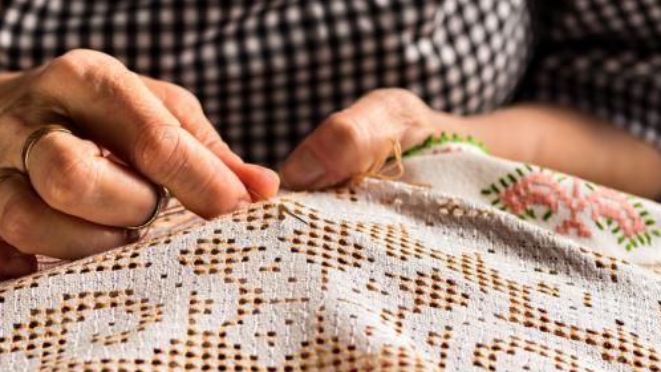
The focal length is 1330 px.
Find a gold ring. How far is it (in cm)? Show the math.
Position in the image: (37, 138)
Opposite edges: (20, 157), (63, 125)
Size in the image = √((63 − 20)² + (157 − 125)²) = 54 px
Physical size ≈ 1.6 cm
Depth = focal length × physical size / size in the image = 1330 × 1.6 / 54 = 39.4 cm
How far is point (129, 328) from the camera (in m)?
0.359
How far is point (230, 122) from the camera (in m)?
0.546
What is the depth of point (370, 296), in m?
0.368
